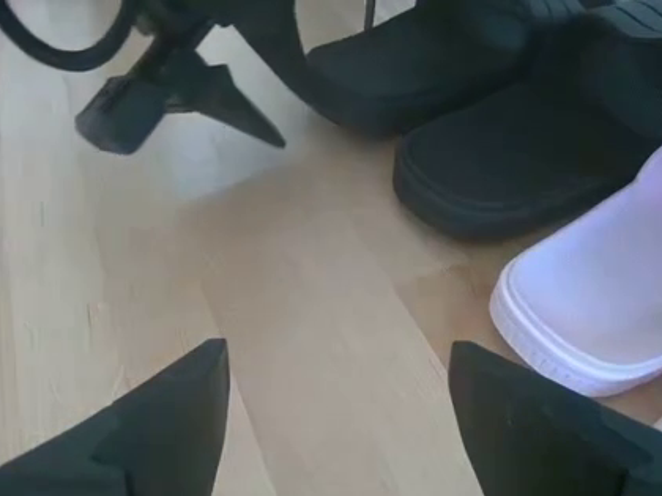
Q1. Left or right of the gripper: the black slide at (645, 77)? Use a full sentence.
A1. To reach the black slide at (645, 77), the hand has to go right.

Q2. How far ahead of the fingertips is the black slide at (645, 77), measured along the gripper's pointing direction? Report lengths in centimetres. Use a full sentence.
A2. Projected onto the approach axis, the distance from the fingertips to the black slide at (645, 77) comes to 22.6 cm.

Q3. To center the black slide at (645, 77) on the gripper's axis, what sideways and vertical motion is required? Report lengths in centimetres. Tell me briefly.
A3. It's 19.5 cm to the right and 6.4 cm up.

